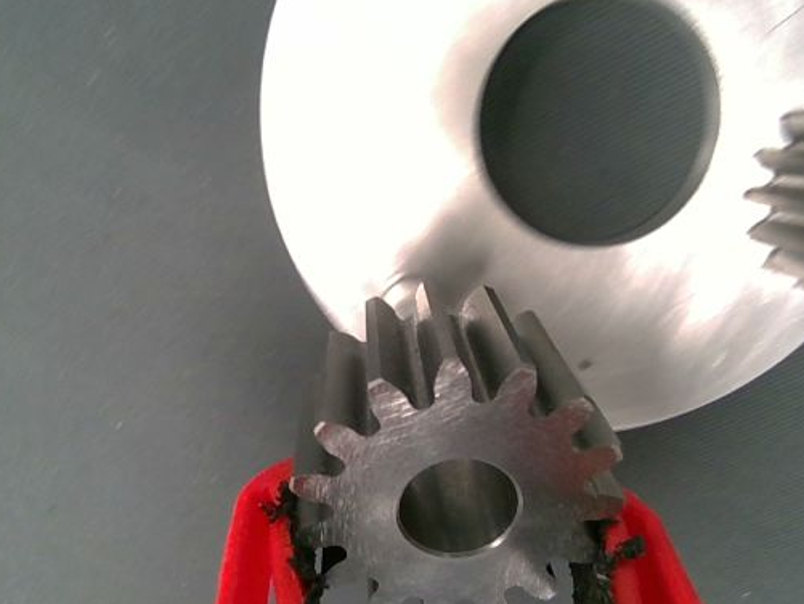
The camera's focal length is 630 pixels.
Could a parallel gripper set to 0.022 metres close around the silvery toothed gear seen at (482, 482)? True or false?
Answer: False
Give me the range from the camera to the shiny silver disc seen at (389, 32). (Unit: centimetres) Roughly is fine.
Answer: Roughly 12 centimetres
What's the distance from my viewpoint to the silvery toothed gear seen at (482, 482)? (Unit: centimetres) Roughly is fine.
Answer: Roughly 8 centimetres
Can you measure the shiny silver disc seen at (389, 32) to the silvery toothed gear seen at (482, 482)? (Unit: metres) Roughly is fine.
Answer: Roughly 0.08 metres
